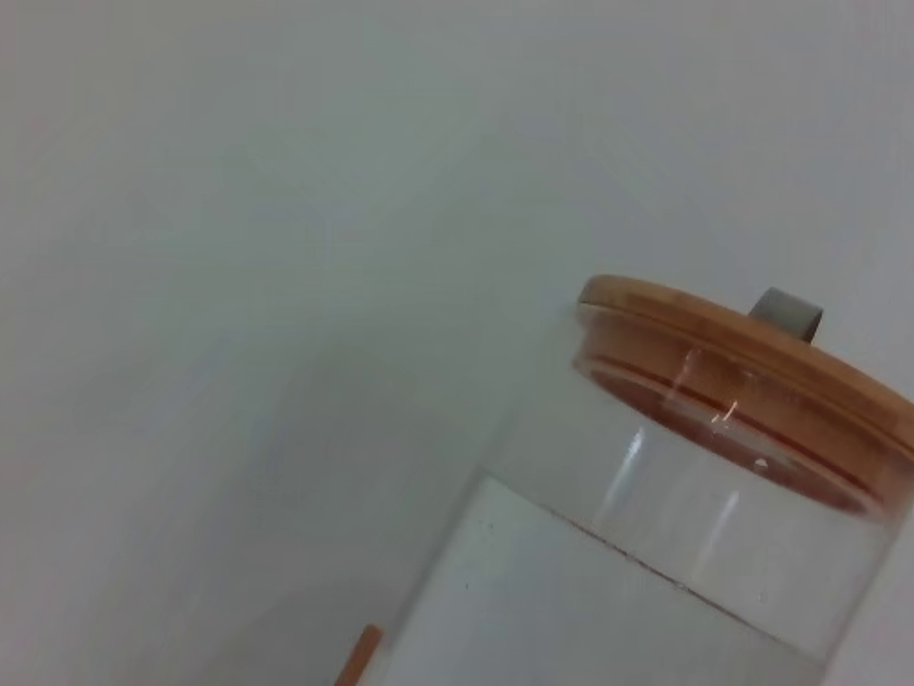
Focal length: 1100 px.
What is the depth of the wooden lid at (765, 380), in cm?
36.1
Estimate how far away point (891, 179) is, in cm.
57.3
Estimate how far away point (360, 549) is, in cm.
52.8
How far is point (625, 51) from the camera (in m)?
0.540
